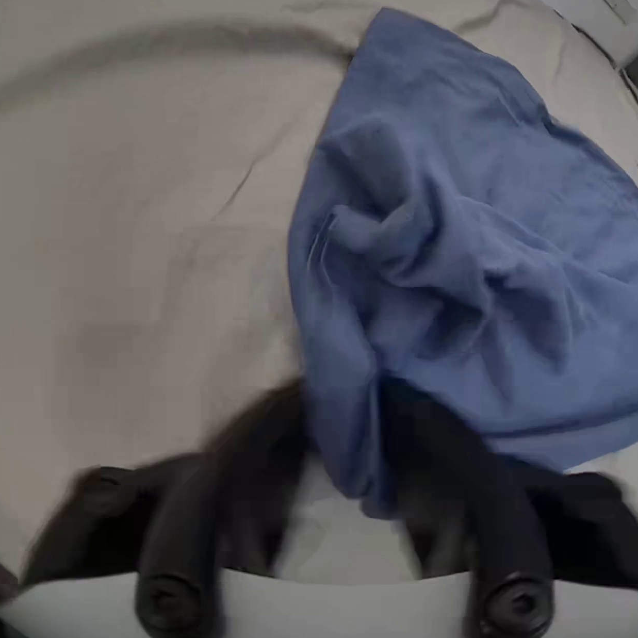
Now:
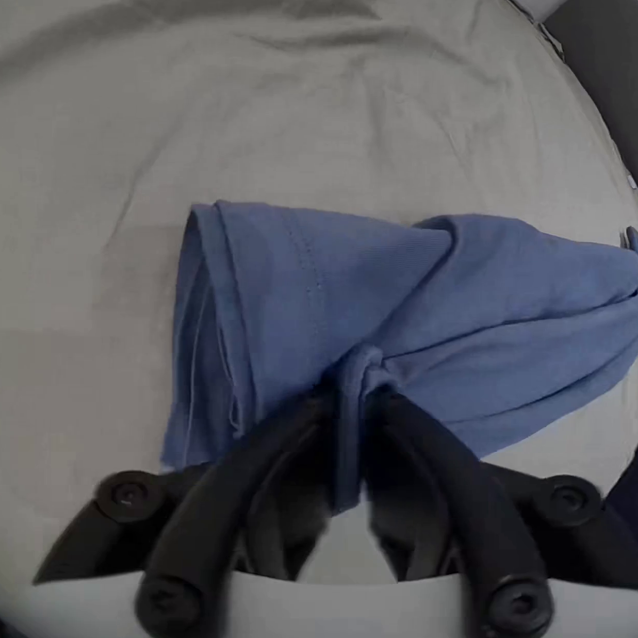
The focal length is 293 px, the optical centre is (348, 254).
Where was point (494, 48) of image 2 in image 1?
[578, 91]
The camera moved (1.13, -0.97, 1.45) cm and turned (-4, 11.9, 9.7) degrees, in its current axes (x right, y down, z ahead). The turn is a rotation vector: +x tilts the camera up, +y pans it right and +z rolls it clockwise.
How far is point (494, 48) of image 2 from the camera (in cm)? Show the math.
Same point in image 1: (578, 91)
Lens distortion: too large to triangulate
Depth ≈ 32.6 cm
